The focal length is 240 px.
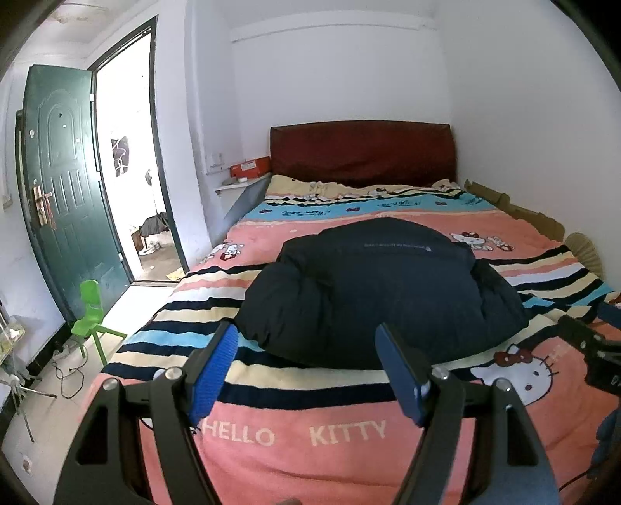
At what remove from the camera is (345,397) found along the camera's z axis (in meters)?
0.301

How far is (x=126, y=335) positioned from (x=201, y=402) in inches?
63.82

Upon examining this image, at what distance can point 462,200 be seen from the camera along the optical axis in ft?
4.111

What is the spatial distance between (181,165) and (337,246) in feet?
4.241

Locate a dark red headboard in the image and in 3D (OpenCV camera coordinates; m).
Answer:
(361, 152), at (0.386, -0.818, 1.613)

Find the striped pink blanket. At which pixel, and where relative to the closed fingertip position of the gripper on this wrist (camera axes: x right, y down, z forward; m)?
[291,435], offset (-0.023, 0.191, 0.120)

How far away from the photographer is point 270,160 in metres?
1.752

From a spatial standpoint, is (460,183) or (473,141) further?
(460,183)

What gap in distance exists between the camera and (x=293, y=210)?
4.473 feet

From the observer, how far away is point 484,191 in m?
1.222

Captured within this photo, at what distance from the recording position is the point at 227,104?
1489 mm

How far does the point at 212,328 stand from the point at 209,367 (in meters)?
0.459

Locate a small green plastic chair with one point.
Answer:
[91, 315]

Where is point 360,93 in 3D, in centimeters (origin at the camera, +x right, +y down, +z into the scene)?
(40.0, -133.1, 150.6)

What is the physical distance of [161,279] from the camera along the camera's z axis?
1.798m

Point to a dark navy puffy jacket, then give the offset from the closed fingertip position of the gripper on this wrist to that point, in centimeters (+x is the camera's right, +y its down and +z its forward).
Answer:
(380, 295), offset (10.1, 1.3, 19.4)

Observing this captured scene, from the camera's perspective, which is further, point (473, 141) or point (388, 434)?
point (473, 141)

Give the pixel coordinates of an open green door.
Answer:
(70,187)

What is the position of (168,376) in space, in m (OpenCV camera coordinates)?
(-0.051, 0.041, 0.067)

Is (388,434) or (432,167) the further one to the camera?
(432,167)

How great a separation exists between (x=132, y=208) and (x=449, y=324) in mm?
3166

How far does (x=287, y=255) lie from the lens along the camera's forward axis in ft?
1.546
